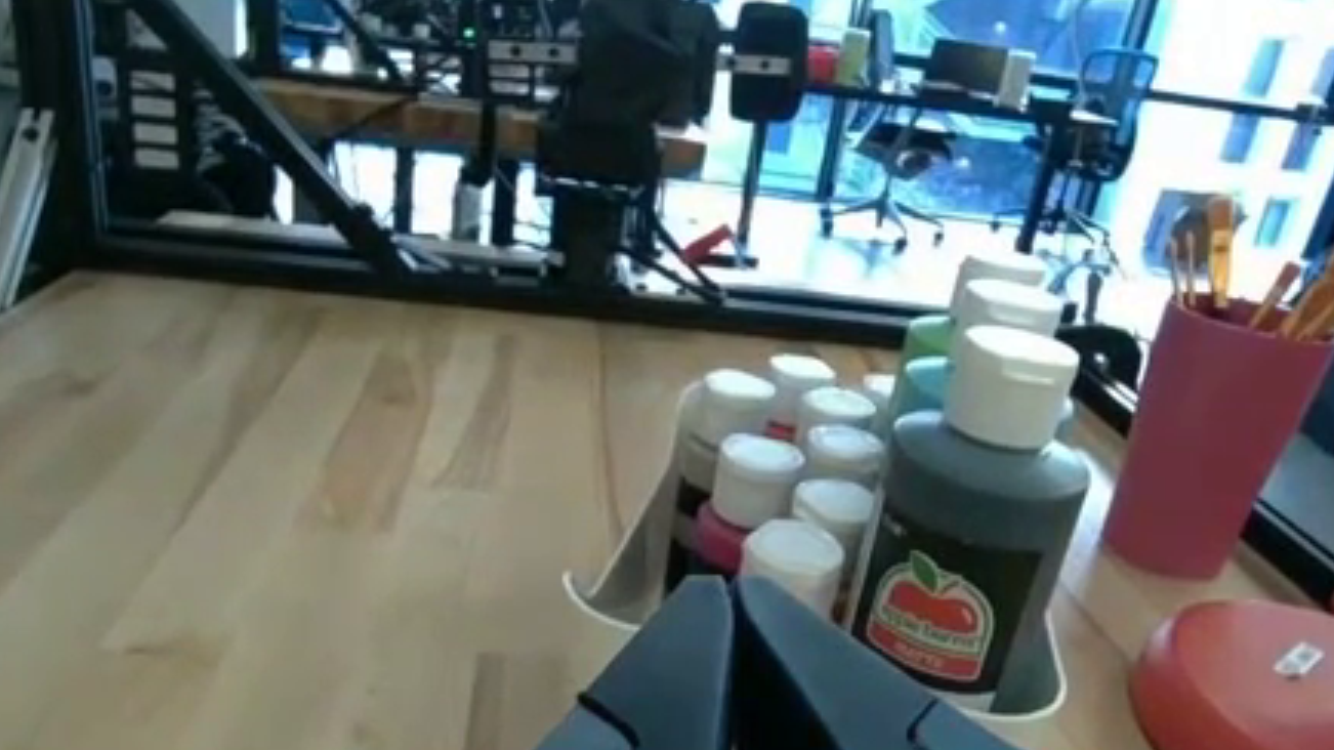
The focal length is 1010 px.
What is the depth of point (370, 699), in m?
0.342
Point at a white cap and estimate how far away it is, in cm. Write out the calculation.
Position in the image: (1012, 367)
Edges: (991, 444), (1023, 332)
Apparent span = sqrt((1023 - 991)**2 + (444 - 332)**2) = 116 px
True span ~ 2.8 cm
Depth = focal length * true span / apparent span = 1010 * 2.8 / 116 = 24.4 cm
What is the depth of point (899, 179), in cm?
488.6
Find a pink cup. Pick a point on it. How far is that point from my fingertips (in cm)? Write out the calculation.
Where the fingertips would meet: pixel (753, 624), depth ~ 10.9 cm
Pink cup: pixel (1231, 376), depth ~ 45.4 cm
Forward = object depth - fingertip depth = 45.4 - 10.9 = 34.5 cm
Right of the fingertips ~ 25.2 cm
Down from the fingertips ~ -5.4 cm
Distance = sqrt(forward**2 + right**2 + down**2) = sqrt(34.5**2 + 25.2**2 + (-5.4)**2) = 43.1 cm
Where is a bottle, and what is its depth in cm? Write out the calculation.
Position in the image: (985, 481)
Edges: (885, 494), (1071, 533)
Apparent span = sqrt((1071 - 885)**2 + (533 - 494)**2) = 190 px
True span ~ 4.5 cm
Depth = focal length * true span / apparent span = 1010 * 4.5 / 190 = 23.9 cm
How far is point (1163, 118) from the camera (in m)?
4.744
